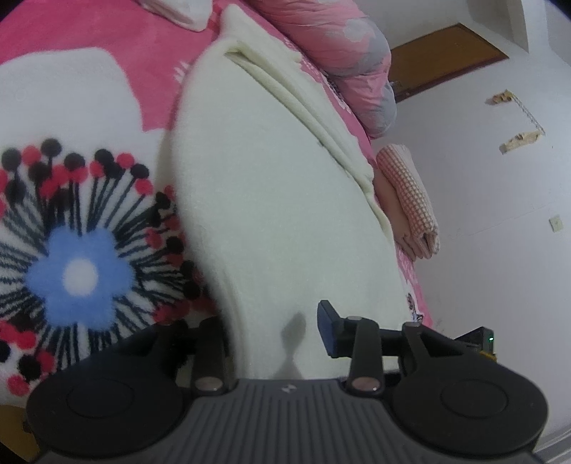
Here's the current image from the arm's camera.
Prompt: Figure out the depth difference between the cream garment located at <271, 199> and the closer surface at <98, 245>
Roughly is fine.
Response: 4 inches

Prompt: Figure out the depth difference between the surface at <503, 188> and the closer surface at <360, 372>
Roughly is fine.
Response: 45 inches

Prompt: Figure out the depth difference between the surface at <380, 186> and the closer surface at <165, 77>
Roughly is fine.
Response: 21 inches

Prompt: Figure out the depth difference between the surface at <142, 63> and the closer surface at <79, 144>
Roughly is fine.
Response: 2 inches

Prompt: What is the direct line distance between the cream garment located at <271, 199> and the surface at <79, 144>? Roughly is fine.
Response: 5 inches

